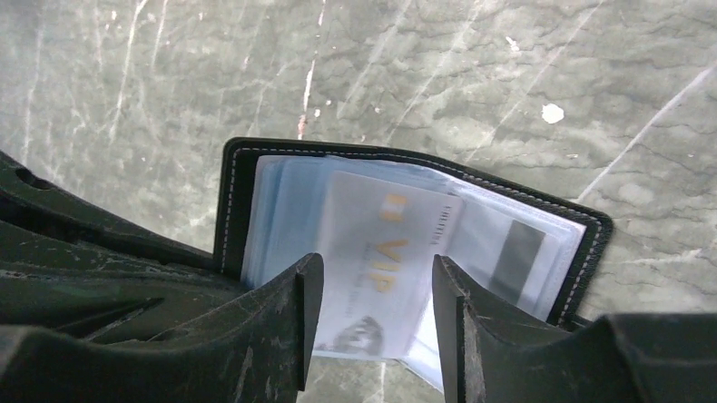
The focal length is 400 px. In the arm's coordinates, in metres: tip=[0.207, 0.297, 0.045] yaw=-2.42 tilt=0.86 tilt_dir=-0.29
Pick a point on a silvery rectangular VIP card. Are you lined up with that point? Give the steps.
Silvery rectangular VIP card: pixel (388, 221)
Where the gripper would land, going straight down: (400, 255)
Error right in the picture ≈ -0.002 m
Error up in the picture ≈ 0.015 m
Picture right, in the arm's axes = (cos(yaw), sin(yaw)) = (cos(-2.42), sin(-2.42)) = (-0.751, -0.661)
Picture up, in the arm's axes = (-sin(yaw), cos(yaw)) = (0.661, -0.751)
Move = error right × picture right + error up × picture up = -0.002 × (-0.751, -0.661) + 0.015 × (0.661, -0.751) = (0.011, -0.010) m
Goal = tip + move = (0.207, 0.297) + (0.011, -0.010) = (0.218, 0.287) m
Length of the move = √(0.011² + (-0.010)²) = 0.015 m
Lined up (within 0.02 m)? 0.015 < 0.02, so yes
